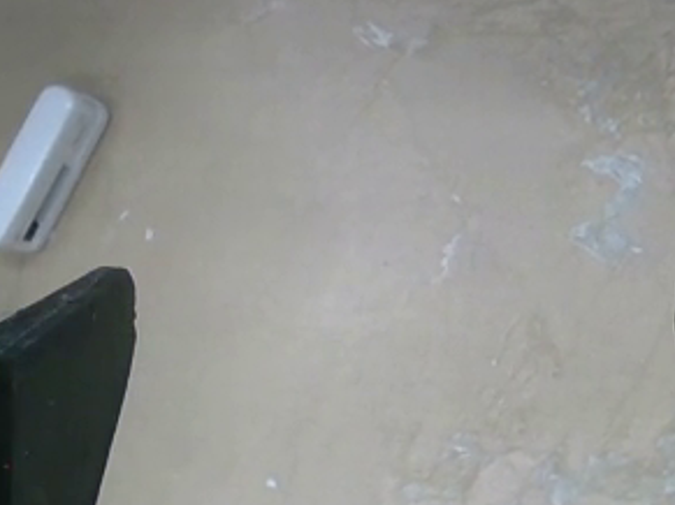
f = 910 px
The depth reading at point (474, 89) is 50 centimetres.
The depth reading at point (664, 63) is 46 centimetres.
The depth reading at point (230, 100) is 55 centimetres.
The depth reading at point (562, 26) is 48 centimetres.
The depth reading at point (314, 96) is 53 centimetres.
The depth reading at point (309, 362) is 52 centimetres.
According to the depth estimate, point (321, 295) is 52 centimetres from the camera.
